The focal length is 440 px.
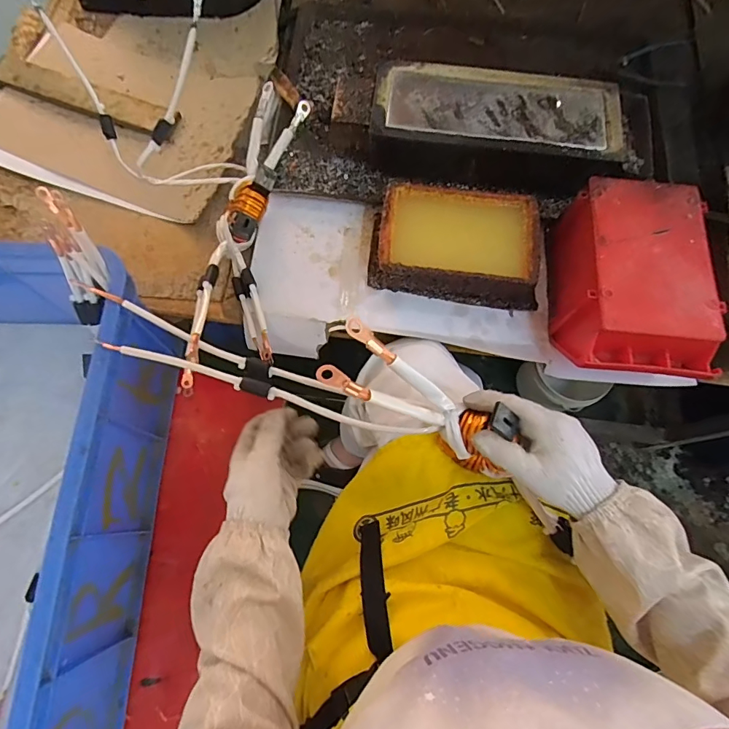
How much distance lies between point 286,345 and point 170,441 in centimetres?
20.8

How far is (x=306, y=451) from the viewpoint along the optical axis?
0.46 metres

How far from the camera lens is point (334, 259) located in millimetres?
621

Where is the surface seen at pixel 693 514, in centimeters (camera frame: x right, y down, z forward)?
(96.6, 44.0, 129.5)

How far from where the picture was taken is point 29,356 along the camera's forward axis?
654mm

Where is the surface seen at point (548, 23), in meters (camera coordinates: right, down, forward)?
(0.326, -0.604, 0.782)

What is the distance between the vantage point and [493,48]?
737 millimetres

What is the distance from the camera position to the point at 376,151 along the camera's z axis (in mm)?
622

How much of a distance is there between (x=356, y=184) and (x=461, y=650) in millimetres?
591

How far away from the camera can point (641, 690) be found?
24.7cm

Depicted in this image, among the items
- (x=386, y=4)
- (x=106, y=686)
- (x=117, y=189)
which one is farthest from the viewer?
(x=386, y=4)

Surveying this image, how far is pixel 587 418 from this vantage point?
1237mm

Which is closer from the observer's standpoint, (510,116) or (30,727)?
(30,727)

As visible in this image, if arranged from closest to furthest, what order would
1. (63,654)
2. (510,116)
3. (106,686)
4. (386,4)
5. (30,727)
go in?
(30,727) → (63,654) → (106,686) → (510,116) → (386,4)

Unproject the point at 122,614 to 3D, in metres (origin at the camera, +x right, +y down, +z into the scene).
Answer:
(-0.287, 0.296, 0.522)

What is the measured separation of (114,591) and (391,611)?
1.092 feet

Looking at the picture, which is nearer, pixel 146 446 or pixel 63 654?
pixel 63 654

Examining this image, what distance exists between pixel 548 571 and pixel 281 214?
56.1 cm

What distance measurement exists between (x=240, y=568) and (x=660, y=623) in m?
0.36

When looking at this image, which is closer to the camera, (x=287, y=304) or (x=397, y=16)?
(x=287, y=304)

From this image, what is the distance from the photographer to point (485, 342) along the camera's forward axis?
22.66 inches

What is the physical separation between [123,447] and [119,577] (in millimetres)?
153

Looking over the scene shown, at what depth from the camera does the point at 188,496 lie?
1.946ft
